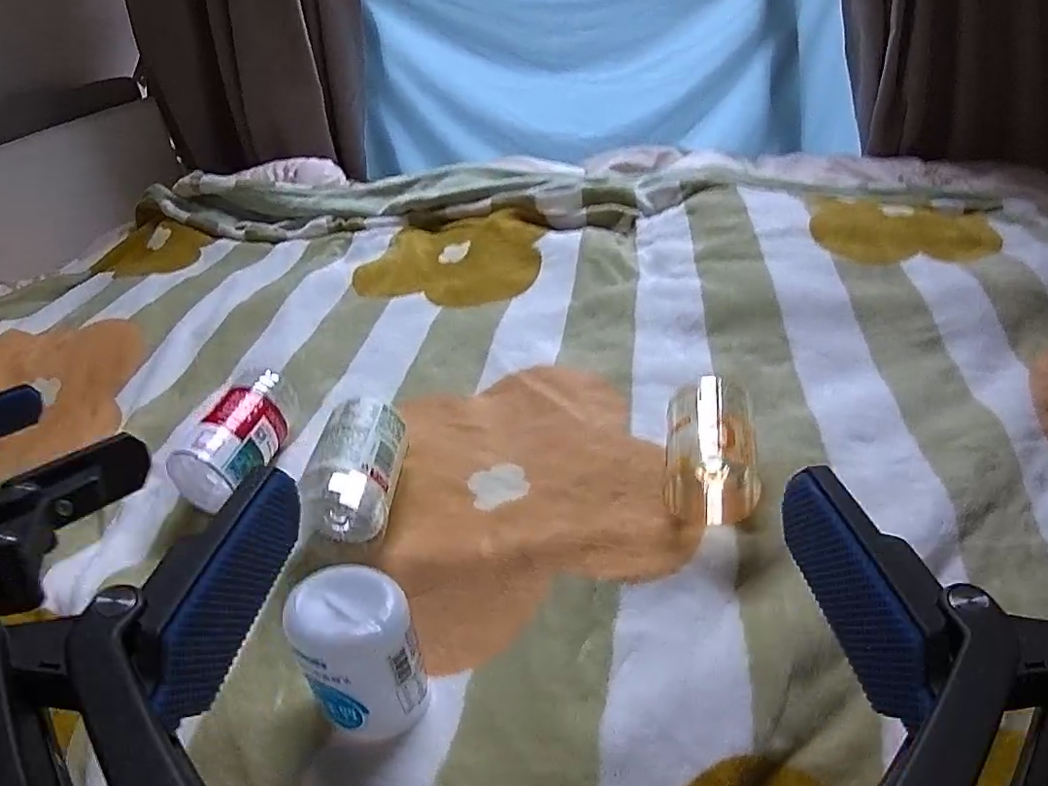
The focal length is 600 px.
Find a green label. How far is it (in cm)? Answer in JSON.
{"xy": [355, 469], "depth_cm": 34.7}
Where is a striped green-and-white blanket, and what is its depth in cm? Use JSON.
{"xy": [874, 380], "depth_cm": 42.6}
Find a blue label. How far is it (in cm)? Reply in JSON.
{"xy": [358, 654], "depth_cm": 21.4}
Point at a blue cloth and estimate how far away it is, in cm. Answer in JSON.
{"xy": [603, 30], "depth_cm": 113.9}
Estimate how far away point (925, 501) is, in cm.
29.8
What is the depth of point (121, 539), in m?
0.356
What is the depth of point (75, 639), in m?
0.054
